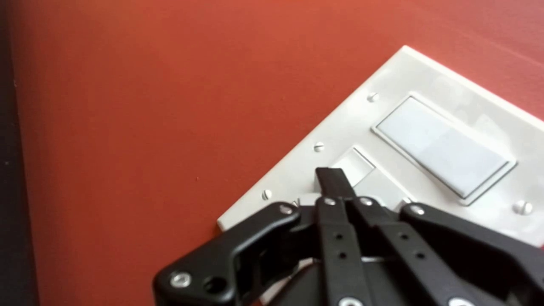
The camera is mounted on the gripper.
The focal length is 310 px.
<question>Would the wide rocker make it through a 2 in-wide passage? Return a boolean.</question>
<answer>true</answer>
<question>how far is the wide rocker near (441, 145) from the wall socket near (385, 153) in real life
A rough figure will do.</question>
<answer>around 1 in</answer>
